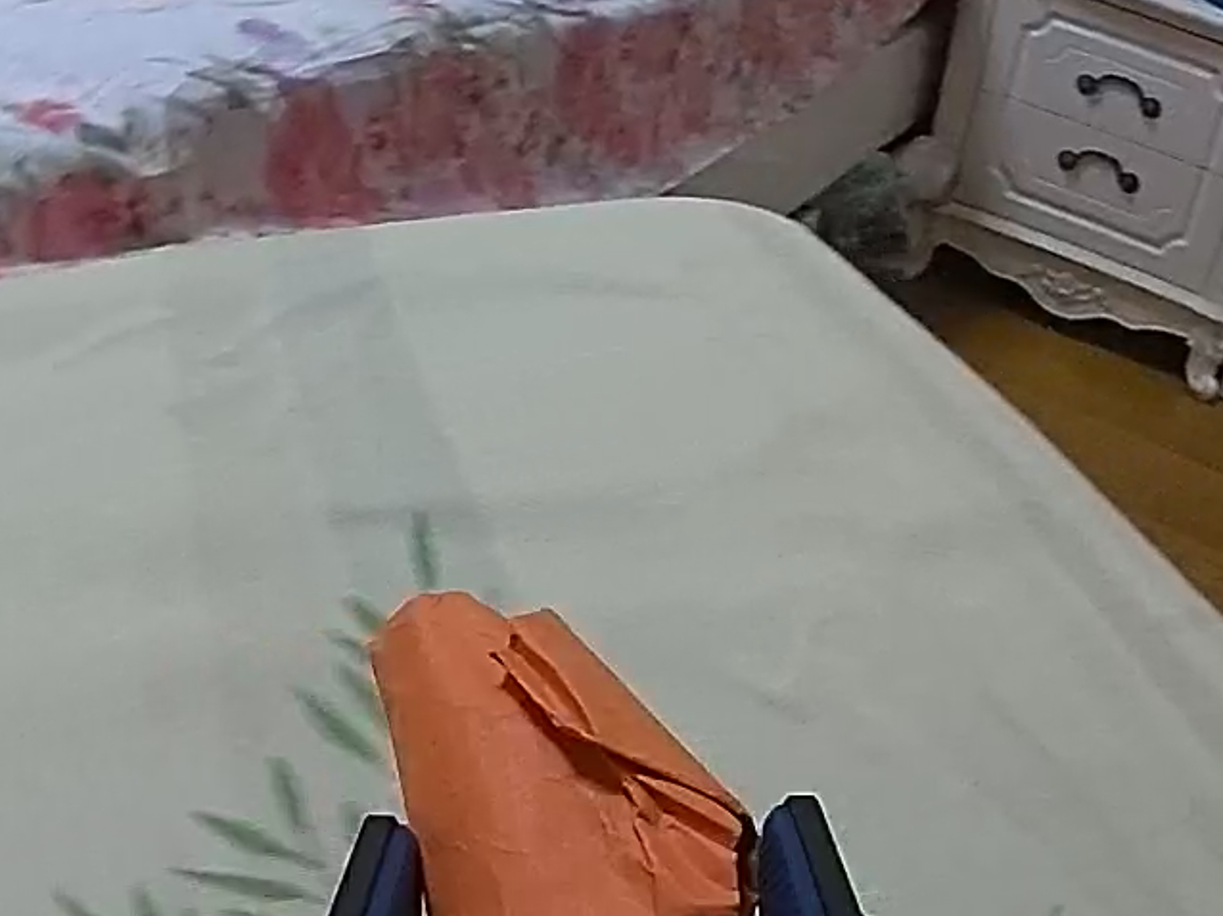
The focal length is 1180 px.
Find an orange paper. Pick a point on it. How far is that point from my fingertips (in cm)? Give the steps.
Where the fingertips would meet: at (587, 865), depth ≈ 13.1 cm
Orange paper: at (576, 840), depth ≈ 11.1 cm
Ahead = object depth - fingertip depth = 11.1 - 13.1 = -2.0 cm
Right of the fingertips ≈ -0.1 cm
Down from the fingertips ≈ -0.8 cm
Straight-line distance = sqrt(ahead^2 + right^2 + down^2) = sqrt((-2.0)^2 + (-0.1)^2 + (-0.8)^2) = 2.2 cm
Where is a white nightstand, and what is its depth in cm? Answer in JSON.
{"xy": [1120, 121], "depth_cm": 143.1}
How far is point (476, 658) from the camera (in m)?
0.13
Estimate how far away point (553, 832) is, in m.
0.11
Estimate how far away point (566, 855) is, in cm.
11.0
